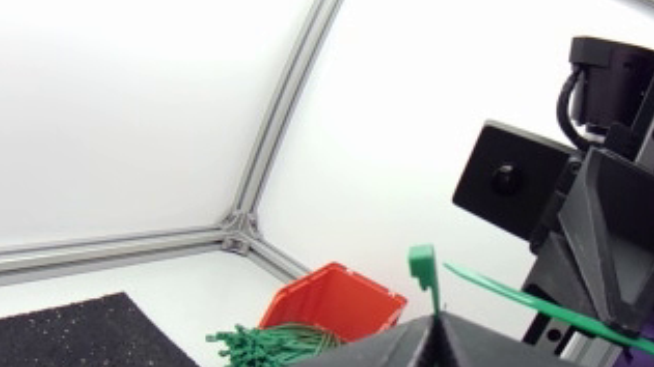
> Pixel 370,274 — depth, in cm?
87.6 cm
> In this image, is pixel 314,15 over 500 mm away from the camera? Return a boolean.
true
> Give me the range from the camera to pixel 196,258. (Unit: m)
0.880 m
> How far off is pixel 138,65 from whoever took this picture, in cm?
66.3 cm
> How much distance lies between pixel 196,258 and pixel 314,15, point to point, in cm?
52.5 cm
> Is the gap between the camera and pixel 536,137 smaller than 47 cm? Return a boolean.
true
